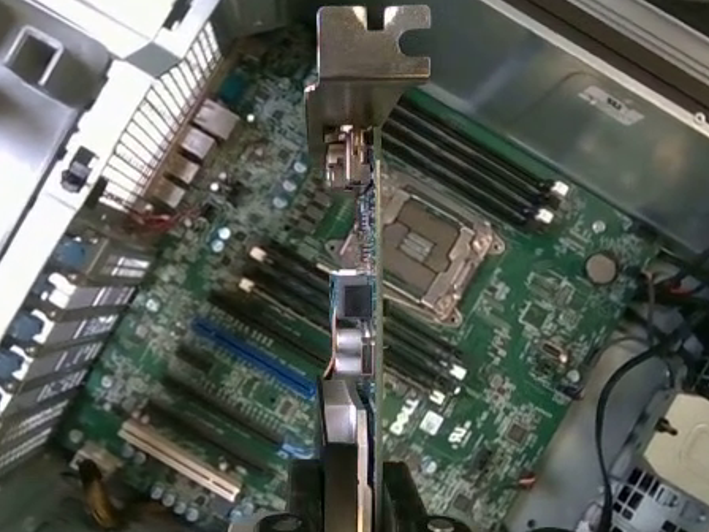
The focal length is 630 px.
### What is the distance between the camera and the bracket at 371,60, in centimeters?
That's 14.8cm.

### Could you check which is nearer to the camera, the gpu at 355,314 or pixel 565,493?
The gpu at 355,314 is closer.

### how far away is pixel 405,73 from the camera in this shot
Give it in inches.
The depth is 5.8in.

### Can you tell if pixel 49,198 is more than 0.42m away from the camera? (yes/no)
no

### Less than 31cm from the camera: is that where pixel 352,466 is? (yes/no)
yes

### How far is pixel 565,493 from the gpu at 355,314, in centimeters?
Estimated: 32.9cm.

